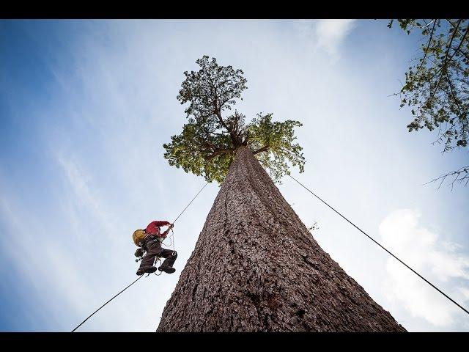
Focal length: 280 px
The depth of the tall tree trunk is 10.3 ft.
